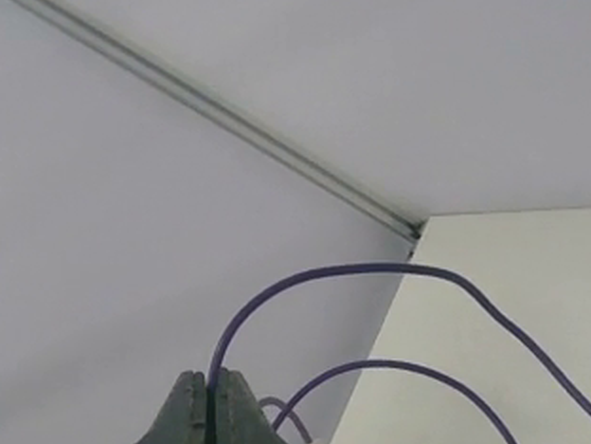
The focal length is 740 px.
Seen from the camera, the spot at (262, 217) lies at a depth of 1.072 m.
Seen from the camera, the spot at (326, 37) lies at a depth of 0.756 m.
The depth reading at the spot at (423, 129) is 0.856 m.
